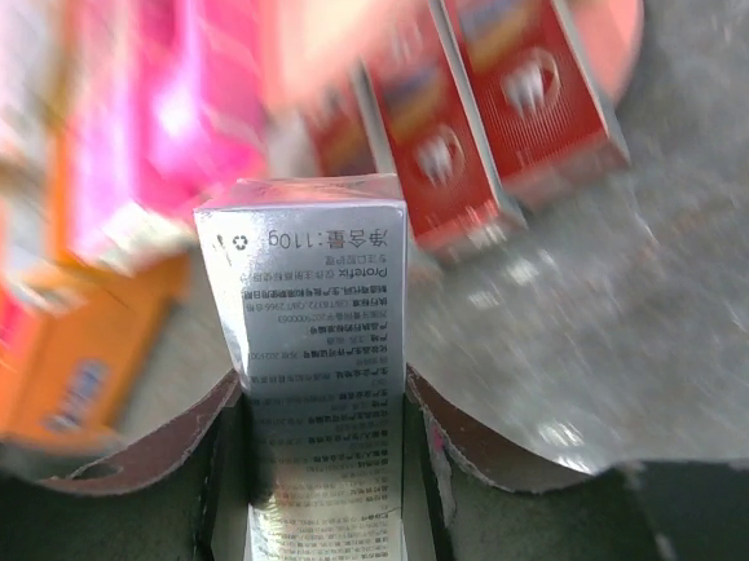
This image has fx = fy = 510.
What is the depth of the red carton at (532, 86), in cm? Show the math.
True size ≈ 5.8 cm
Edge pixels: (477, 104), (588, 69)
Size in the image = √((588 − 477)² + (104 − 69)²) = 116 px
Depth = focal length × true size ÷ size in the image = 510 × 5.8 ÷ 116 = 25.5 cm
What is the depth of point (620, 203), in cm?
29.2
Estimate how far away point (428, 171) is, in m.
0.304
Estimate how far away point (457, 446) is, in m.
0.084
